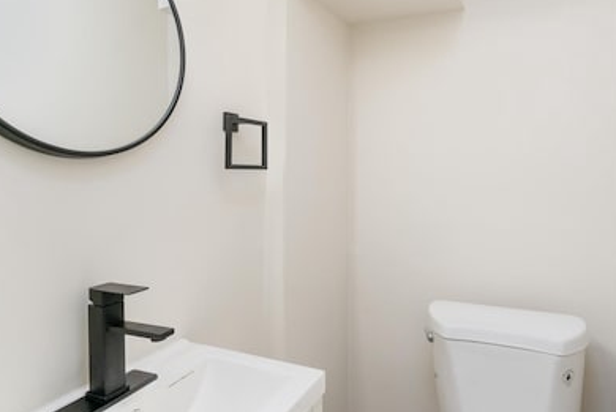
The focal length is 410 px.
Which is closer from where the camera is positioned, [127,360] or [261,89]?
[127,360]

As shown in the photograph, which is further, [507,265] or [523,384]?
[507,265]

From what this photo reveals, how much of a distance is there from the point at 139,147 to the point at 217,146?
0.27m

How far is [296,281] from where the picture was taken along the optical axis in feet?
5.13

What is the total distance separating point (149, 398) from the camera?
3.13 feet

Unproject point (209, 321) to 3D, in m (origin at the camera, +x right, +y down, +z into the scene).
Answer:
(-0.29, 0.34, 1.29)

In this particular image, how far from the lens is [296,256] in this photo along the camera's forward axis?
155 cm

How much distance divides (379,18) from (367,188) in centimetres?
75

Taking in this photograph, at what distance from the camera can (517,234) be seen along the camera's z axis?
155 centimetres

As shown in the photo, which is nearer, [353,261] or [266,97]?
[266,97]

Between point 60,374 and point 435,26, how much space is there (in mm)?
1672

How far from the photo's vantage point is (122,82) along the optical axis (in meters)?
0.99

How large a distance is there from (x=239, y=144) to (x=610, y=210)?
1.32 metres

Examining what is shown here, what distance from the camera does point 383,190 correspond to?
181cm

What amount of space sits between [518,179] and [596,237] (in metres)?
0.33

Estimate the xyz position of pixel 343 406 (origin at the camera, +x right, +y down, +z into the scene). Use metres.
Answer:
(0.17, 0.88, 1.90)

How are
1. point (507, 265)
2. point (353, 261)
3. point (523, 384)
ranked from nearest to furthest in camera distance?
point (523, 384), point (507, 265), point (353, 261)

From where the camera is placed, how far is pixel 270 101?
147 centimetres

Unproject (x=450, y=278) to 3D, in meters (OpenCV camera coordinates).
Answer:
(0.59, 0.29, 1.68)

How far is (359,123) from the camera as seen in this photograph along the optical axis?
6.00 ft

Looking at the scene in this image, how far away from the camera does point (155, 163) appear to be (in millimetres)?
1090

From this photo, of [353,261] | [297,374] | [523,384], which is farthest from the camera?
[353,261]

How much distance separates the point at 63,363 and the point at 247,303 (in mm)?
607
